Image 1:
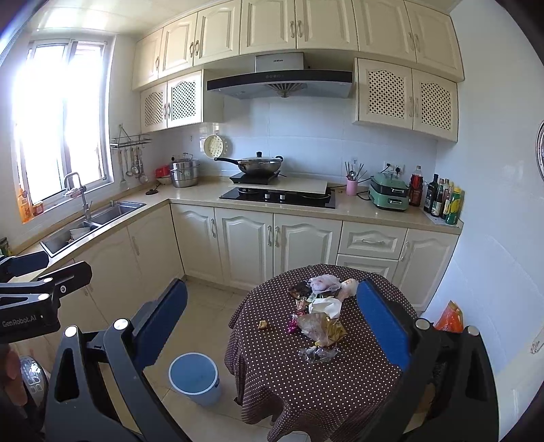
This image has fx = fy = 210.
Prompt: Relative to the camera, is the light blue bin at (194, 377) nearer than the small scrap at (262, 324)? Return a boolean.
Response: False

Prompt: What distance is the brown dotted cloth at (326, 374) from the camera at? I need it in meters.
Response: Maybe 0.38 meters.

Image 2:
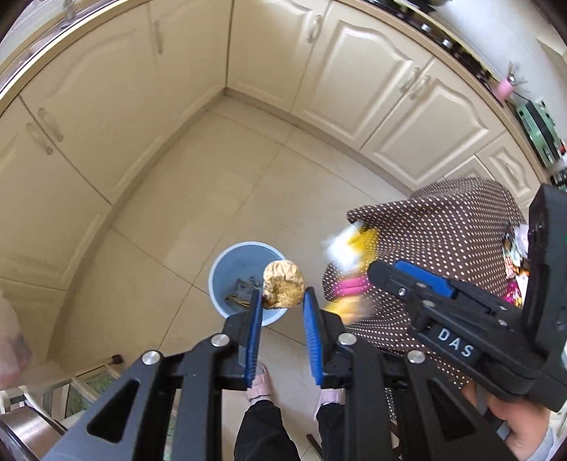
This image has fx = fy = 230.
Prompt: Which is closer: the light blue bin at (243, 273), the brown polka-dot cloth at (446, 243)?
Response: That's the brown polka-dot cloth.

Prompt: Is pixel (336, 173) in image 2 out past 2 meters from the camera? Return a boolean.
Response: False

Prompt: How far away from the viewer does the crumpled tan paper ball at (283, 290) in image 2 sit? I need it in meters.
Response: Somewhere near 0.11 meters.

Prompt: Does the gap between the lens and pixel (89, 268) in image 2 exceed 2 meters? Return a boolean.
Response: False

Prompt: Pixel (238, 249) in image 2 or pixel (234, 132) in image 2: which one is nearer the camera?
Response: Pixel (238, 249) in image 2 is closer to the camera.

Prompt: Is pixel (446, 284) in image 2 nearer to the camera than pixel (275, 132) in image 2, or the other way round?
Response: Pixel (446, 284) in image 2 sits closer.

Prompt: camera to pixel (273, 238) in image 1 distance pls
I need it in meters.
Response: The depth is 1.26 meters.

